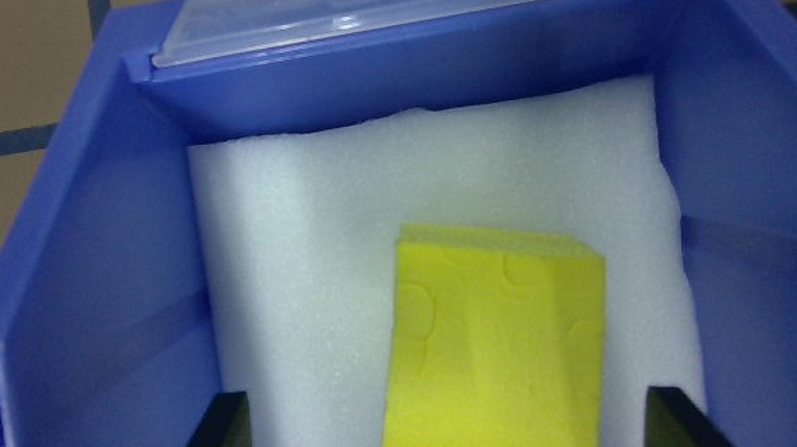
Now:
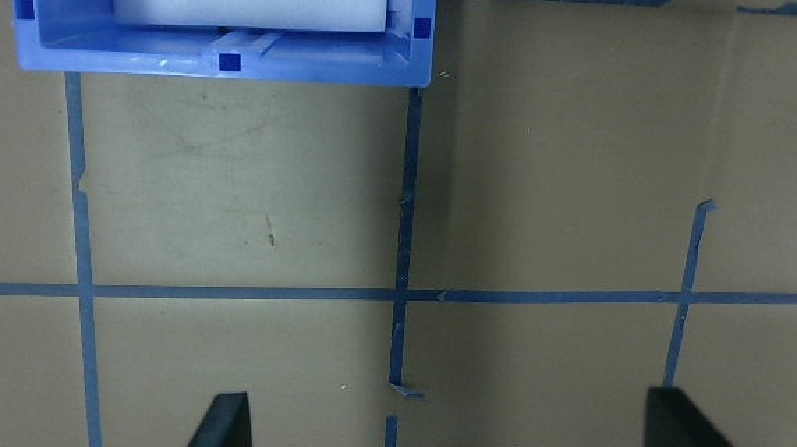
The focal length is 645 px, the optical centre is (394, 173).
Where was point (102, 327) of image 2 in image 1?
out of view
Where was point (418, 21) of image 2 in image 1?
out of view
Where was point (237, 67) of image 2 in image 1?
out of view
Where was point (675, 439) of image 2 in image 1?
on the gripper
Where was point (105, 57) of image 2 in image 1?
out of view
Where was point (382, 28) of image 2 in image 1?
out of view
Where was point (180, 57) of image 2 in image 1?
out of view
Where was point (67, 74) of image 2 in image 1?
out of view
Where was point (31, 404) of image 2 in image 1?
out of view
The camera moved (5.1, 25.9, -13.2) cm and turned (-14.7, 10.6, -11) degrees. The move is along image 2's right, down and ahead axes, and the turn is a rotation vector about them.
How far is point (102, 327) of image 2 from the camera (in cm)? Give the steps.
Match in image 1: out of view, so can't triangulate
Depth by eye ≈ 50.1 cm
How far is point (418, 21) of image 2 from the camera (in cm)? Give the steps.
Match in image 1: out of view, so can't triangulate
Depth by eye ≈ 32.4 cm
